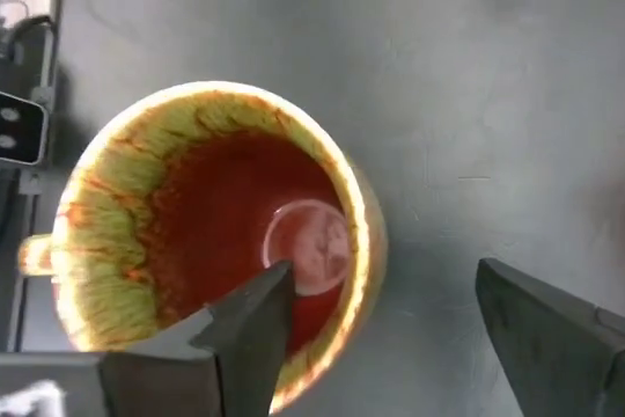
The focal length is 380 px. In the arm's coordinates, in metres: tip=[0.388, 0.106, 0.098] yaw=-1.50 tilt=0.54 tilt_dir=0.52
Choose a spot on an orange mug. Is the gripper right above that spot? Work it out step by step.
Orange mug: pixel (90, 254)
Going straight down, the gripper lands at: (385, 274)
Error right in the image ≈ -0.097 m
Error up in the image ≈ 0.005 m
Image right, in the arm's axes = (cos(yaw), sin(yaw)) = (cos(-1.50), sin(-1.50)) = (0.071, -0.997)
Image up, in the arm's axes = (-sin(yaw), cos(yaw)) = (0.997, 0.071)
Move = error right × image right + error up × image up = -0.097 × (0.071, -0.997) + 0.005 × (0.997, 0.071) = (-0.002, 0.097) m
Goal = tip + move = (0.388, 0.106) + (-0.002, 0.097) = (0.386, 0.203) m
Length of the move = √((-0.002)² + 0.097²) = 0.097 m
Lined up (within 0.02 m)? 0.097 ≥ 0.02, so no
